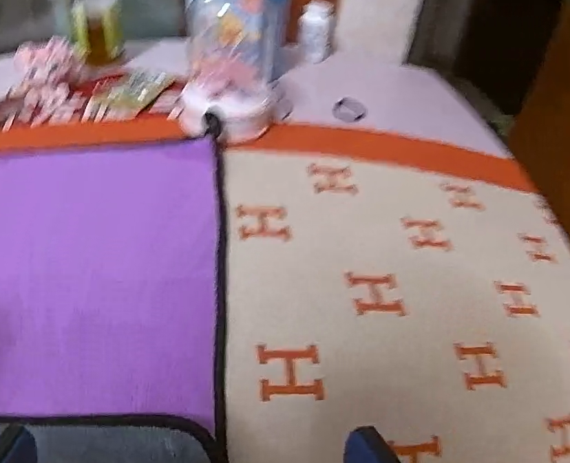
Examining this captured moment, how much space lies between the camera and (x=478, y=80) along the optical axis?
114.31 inches

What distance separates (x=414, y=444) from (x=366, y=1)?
2.415 ft

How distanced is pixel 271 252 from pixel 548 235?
1.291ft

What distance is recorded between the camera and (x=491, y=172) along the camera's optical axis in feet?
1.843

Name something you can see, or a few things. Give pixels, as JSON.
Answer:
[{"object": "glass dome ornament", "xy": [230, 109]}]

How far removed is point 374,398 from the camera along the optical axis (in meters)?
0.289

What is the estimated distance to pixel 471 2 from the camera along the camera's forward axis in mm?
2733

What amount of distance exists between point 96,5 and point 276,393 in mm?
566

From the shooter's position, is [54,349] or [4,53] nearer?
[54,349]

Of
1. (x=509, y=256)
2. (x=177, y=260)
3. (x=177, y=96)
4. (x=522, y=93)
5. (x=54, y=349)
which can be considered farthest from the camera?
(x=522, y=93)

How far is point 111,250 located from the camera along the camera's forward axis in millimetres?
333

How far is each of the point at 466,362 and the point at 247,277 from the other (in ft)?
0.666

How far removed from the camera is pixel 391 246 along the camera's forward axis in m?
0.404

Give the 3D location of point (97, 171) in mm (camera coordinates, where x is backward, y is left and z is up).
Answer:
(-400, 187, 67)

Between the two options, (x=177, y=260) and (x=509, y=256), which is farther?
(x=509, y=256)

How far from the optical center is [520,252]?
450 mm

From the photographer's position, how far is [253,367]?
11.35 inches

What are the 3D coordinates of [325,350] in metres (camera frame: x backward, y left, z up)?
(-0.310, -0.033, -0.088)
